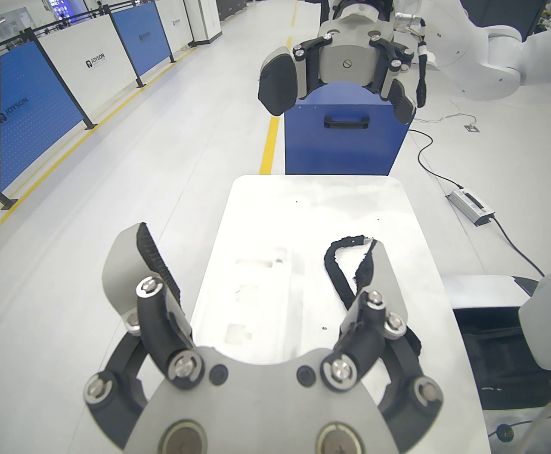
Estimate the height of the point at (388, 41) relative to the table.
Approximately 0.451 m.
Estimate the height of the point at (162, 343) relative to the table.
Approximately 0.419 m.
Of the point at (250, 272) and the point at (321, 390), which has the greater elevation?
The point at (321, 390).
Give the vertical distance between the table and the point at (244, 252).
Approximately 0.027 m.
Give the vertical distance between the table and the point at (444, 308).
Approximately 0.000 m.
